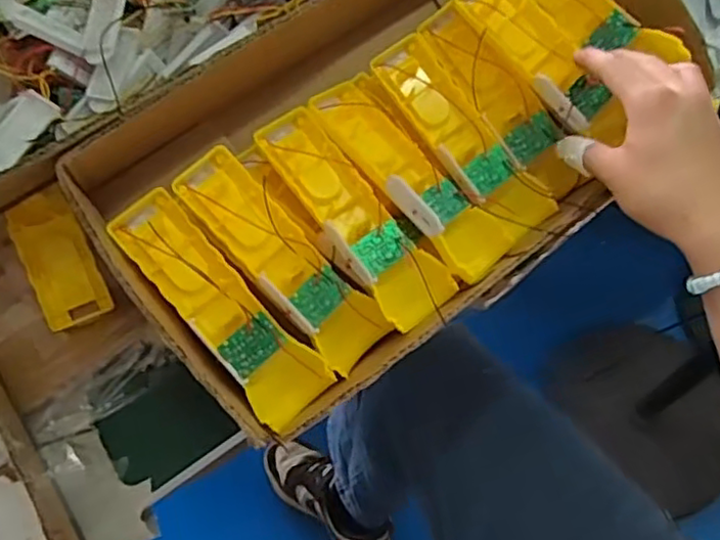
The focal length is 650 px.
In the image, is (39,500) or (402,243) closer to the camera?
(39,500)

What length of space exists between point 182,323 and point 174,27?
20.0cm

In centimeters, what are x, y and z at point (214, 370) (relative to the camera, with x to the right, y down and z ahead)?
(-8.5, 5.9, 38.4)

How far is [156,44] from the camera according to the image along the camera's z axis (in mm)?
437

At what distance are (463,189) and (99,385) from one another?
0.282m

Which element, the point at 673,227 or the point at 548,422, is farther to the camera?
the point at 548,422

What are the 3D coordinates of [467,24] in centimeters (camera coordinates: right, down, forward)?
(7.6, -17.3, 45.7)

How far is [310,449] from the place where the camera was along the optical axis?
1106 millimetres

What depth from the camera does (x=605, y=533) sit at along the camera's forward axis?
1.766 ft

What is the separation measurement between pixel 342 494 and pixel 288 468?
15.1cm

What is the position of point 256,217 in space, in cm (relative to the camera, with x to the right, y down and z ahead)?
(-6.5, -3.3, 41.5)

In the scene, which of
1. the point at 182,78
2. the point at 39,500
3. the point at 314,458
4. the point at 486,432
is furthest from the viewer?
the point at 314,458

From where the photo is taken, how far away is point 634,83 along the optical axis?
38.8 cm

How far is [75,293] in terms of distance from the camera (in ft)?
1.503

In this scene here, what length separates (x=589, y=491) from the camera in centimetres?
55.8

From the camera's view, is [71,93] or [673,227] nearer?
[673,227]

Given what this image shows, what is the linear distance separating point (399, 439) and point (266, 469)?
1.696 feet

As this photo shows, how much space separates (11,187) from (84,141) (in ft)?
0.151

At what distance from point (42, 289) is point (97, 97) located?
13.5cm

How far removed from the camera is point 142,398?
17.98 inches

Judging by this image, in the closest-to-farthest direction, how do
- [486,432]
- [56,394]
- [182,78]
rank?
[182,78] → [56,394] → [486,432]

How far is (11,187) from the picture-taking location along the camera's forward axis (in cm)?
37.0

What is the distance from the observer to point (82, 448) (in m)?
0.430
